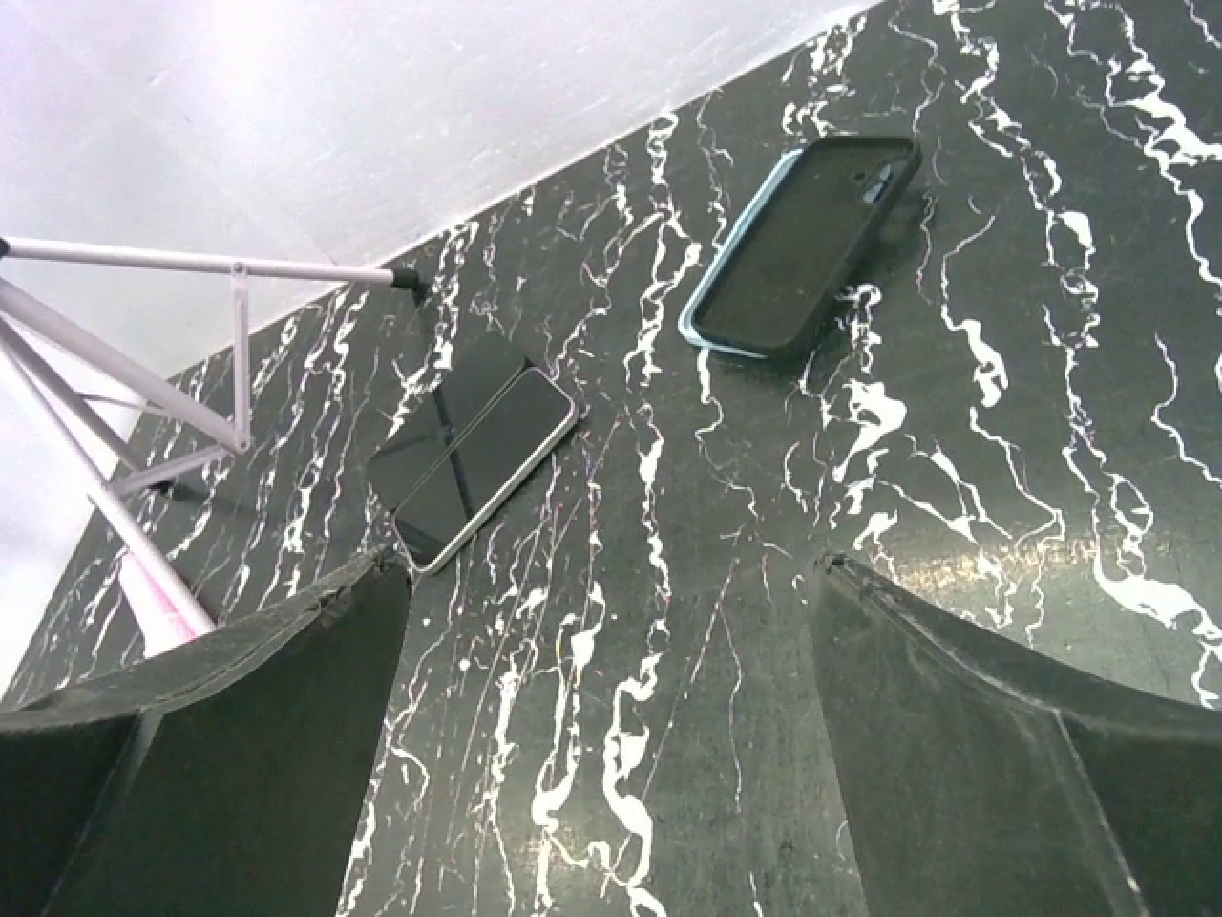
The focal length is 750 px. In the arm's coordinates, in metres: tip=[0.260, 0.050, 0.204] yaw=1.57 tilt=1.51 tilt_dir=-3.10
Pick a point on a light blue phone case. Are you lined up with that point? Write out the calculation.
Light blue phone case: pixel (783, 167)
Going straight down, the gripper lands at: (877, 779)
Gap right in the picture ≈ 0.023 m (measured in the arm's xy plane; from this camera angle, the point appears left of the landing spot)
Gap up in the picture ≈ 0.351 m
Picture right, in the arm's axes = (cos(yaw), sin(yaw)) = (cos(1.57), sin(1.57)) = (0.001, 1.000)
Picture up, in the arm's axes = (-sin(yaw), cos(yaw)) = (-1.000, 0.001)
Move = gap right × picture right + gap up × picture up = 0.023 × (0.001, 1.000) + 0.351 × (-1.000, 0.001) = (-0.351, 0.023) m
New position = tip + move = (0.260, 0.050) + (-0.351, 0.023) = (-0.091, 0.073) m
Distance to move = √((-0.351)² + 0.023²) = 0.352 m
Lined up (within 0.02 m)? 0.352 ≥ 0.02, so no
